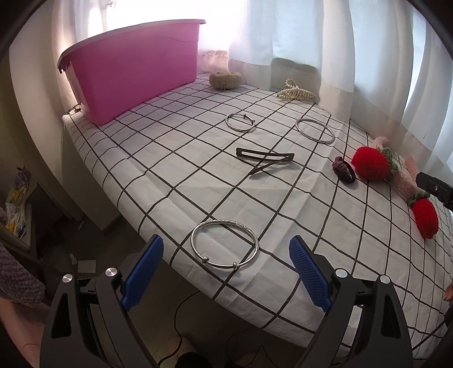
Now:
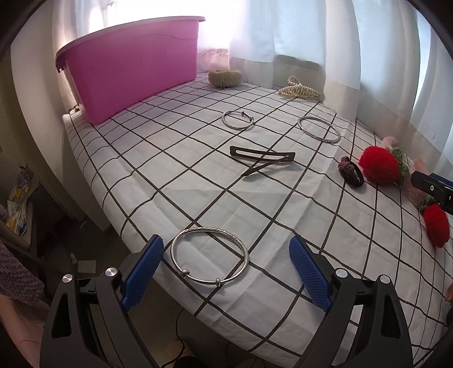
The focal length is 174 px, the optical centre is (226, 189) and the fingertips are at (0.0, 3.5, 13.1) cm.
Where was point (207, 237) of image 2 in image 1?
[222, 228]
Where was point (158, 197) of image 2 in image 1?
[174, 195]
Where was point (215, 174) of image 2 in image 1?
[224, 173]
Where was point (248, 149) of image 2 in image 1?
[252, 151]
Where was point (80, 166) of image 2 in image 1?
[89, 166]
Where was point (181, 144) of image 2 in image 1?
[190, 145]
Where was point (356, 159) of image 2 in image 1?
[349, 158]
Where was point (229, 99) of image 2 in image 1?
[230, 101]
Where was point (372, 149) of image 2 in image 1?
[363, 150]
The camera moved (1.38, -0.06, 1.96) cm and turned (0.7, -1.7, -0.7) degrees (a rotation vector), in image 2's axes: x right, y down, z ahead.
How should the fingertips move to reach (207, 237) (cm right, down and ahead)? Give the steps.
In image 1: (222, 228)
Lens distortion: small
With the camera's turn undone = (222, 228) rotated by (-0.7, 1.7, 0.7) degrees = (227, 230)
Parallax in x = 227 − 207 = 20 px
Pixels from centre = 227 − 226 = 1 px
Depth = (focal length × move right − pixels from centre × move ahead) ÷ parallax = (174 × 1.38 − 1 × 1.96) ÷ 20 = (240.12 − 1.96) ÷ 20 = 238.16 ÷ 20 = 11.9 cm
Right of the camera = (x − centre x) × depth ÷ focal length = (207 − 226) × 11.9 ÷ 174 = -1.3 cm
Down from the camera = (y − centre y) × depth ÷ focal length = (237 − 189) × 11.9 ÷ 174 = 3.3 cm
From the fingertips = (right, down, depth) − fingertips = (-1.3, 3.3, 11.9) − (0.0, 3.5, 13.1) = (-1.3, -0.2, -1.2) cm
Between the fingers? yes
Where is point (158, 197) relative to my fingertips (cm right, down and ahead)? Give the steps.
In image 1: (174, 195)
Lens distortion: too large to triangulate
Depth by eye ≈ 14.2 cm
Right of the camera ≈ -5.8 cm
Down from the camera ≈ 0.7 cm
From the fingertips = (right, down, depth) − fingertips = (-5.8, 0.7, 14.2) − (0.0, 3.5, 13.1) = (-5.8, -2.8, 1.1) cm
Between the fingers? no
